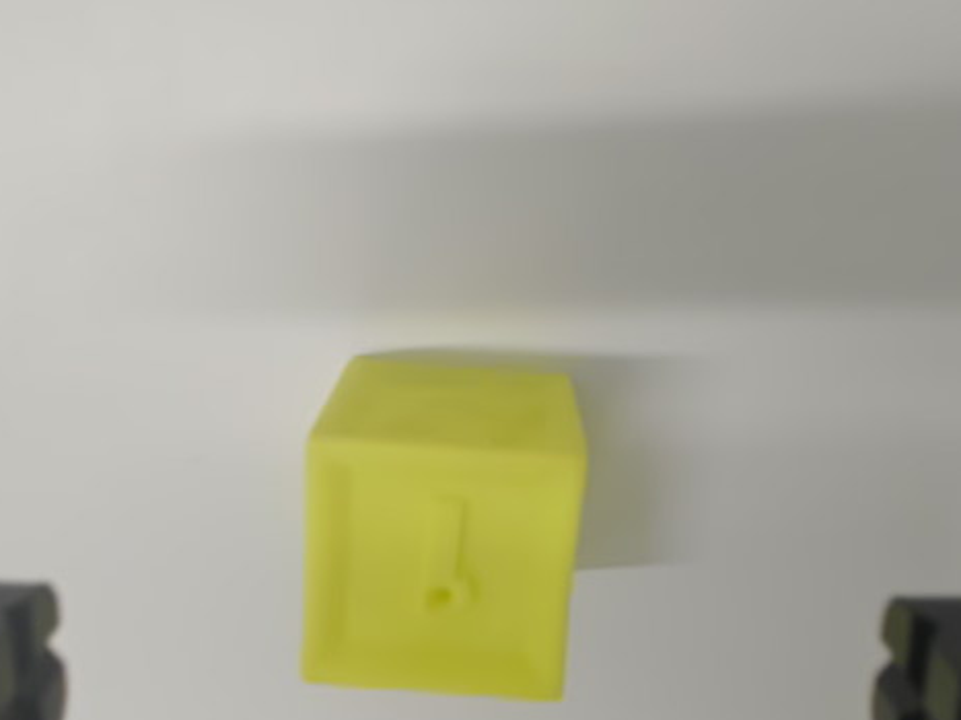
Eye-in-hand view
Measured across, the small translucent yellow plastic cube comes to 52 mm.
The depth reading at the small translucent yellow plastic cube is 201 mm.
